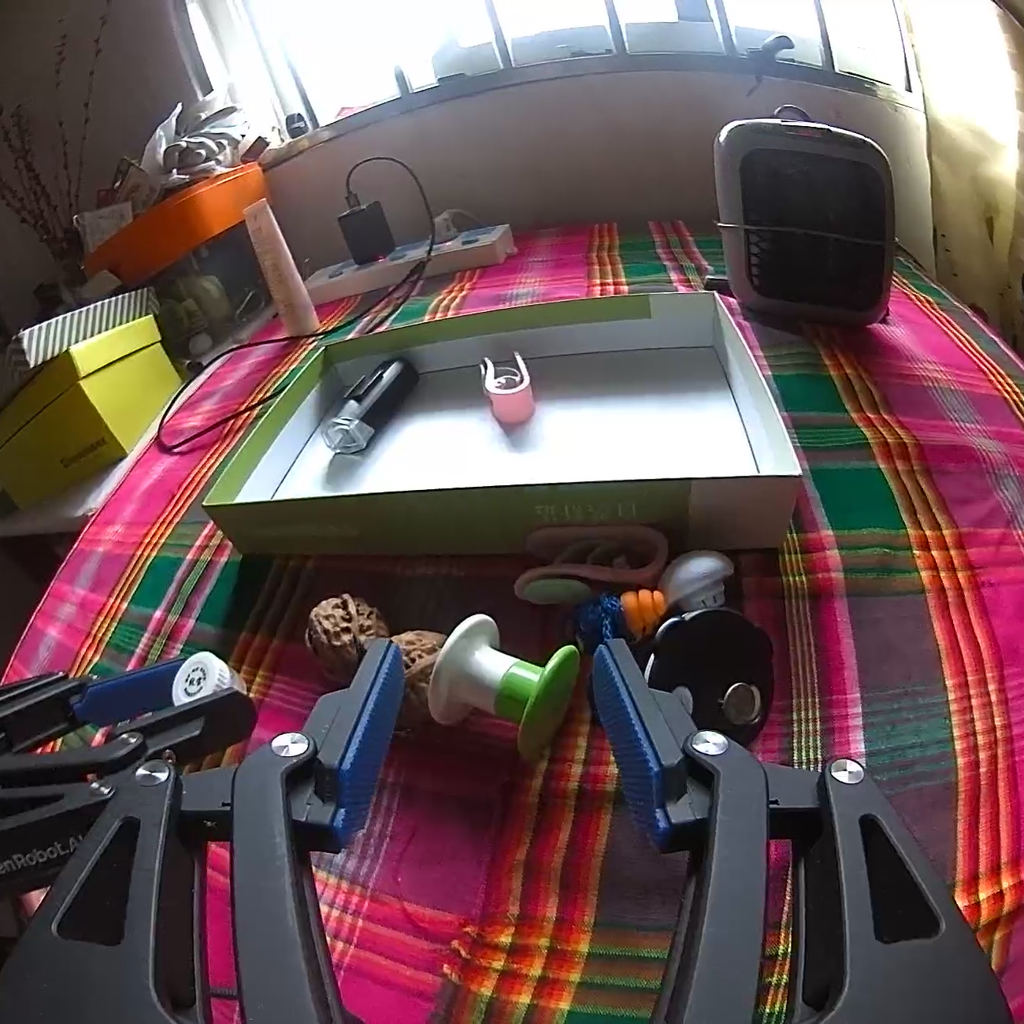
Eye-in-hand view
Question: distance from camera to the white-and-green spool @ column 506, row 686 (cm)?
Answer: That's 12.1 centimetres.

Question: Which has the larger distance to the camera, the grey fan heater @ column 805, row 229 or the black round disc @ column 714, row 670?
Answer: My answer is the grey fan heater.

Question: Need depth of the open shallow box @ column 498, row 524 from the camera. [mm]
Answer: Close to 165 millimetres.

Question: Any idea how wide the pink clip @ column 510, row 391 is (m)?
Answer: Around 0.022 metres, I'd say.

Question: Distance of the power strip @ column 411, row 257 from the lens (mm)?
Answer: The camera is 439 millimetres from the power strip @ column 411, row 257.

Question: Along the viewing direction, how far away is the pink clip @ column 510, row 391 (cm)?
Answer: 22.1 centimetres from the camera.

